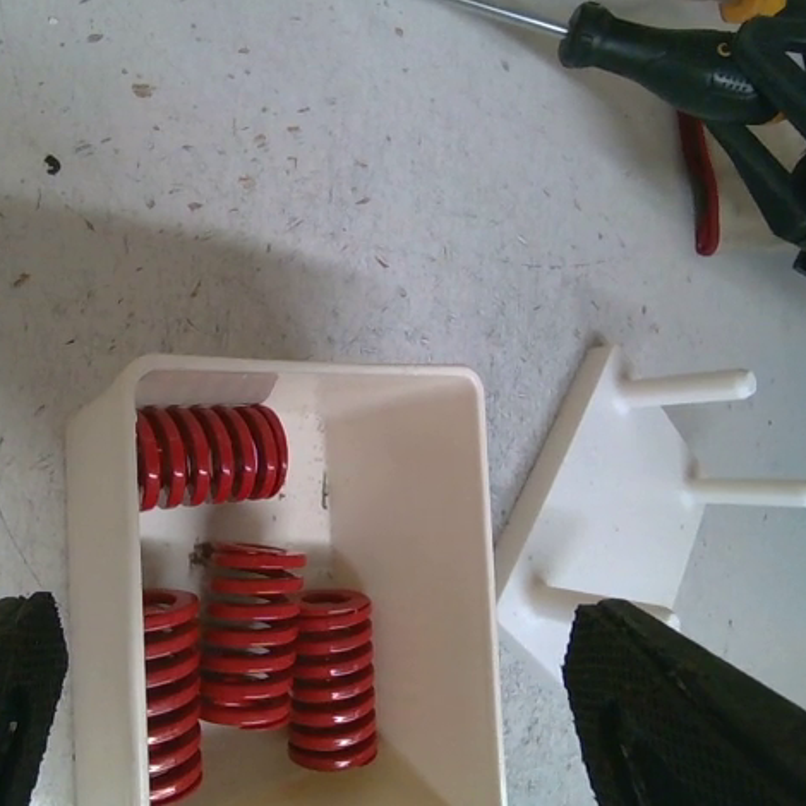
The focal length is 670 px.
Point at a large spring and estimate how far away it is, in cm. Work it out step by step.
Location: (331, 738)
Edge pixels: (332, 590), (332, 770)
Apparent size = 770 - 590 = 180 px
Actual size: about 5.5 cm
Distance = focal length * actual size / apparent size = 670 * 5.5 / 180 = 20.5 cm
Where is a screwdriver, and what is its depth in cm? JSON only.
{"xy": [681, 64], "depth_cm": 26.9}
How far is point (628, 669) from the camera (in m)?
0.078
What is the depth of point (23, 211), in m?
0.197
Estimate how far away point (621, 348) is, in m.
0.347
